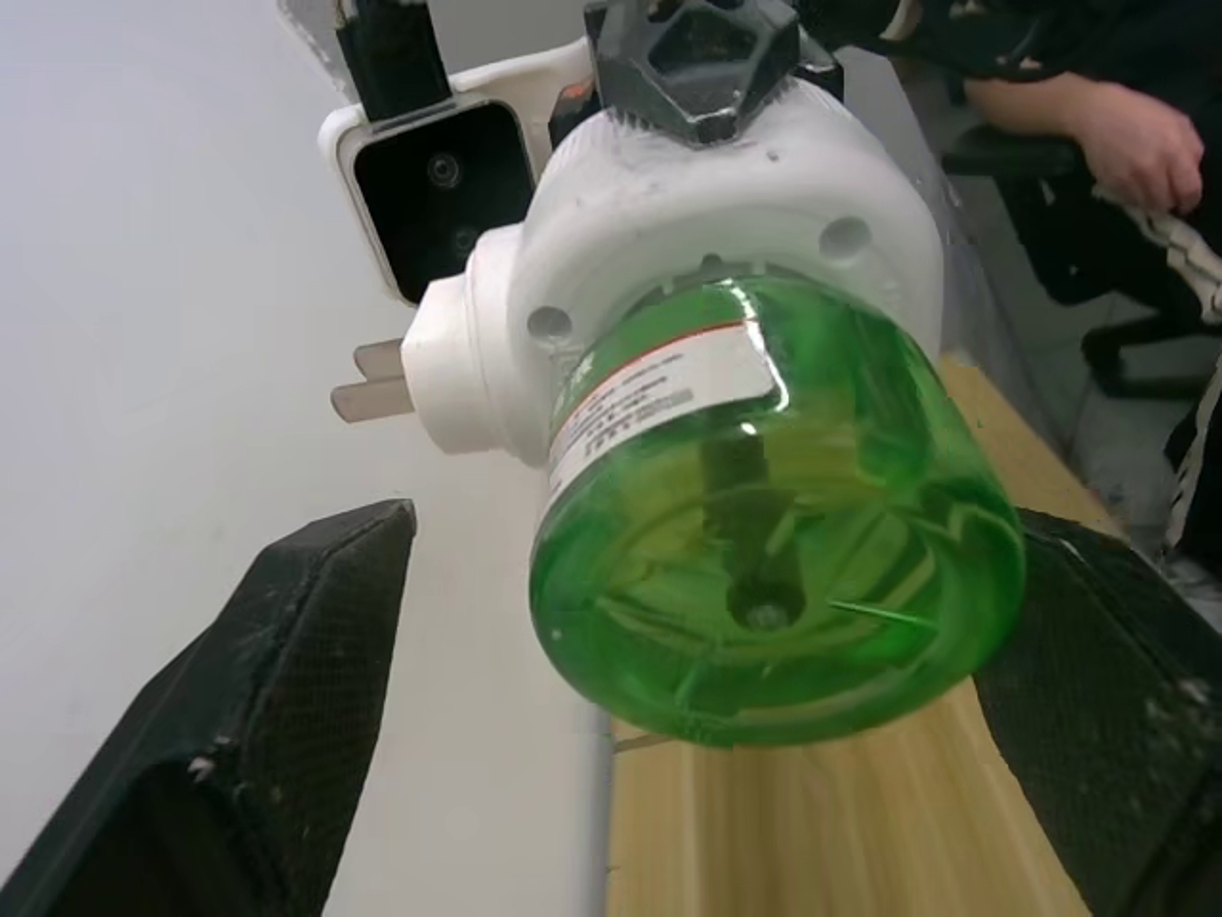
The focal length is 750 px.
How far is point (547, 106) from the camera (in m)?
0.174
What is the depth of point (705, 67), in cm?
9.3
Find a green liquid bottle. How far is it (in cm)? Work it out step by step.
Location: (707, 583)
Edges: (547, 511), (1012, 511)
Size in pixels = 1012 - 547 = 465 px
Physical size ≈ 4.4 cm
Distance = focal length × physical size / size in pixels = 750 × 4.4 / 465 = 7.1 cm
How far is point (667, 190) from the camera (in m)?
0.087
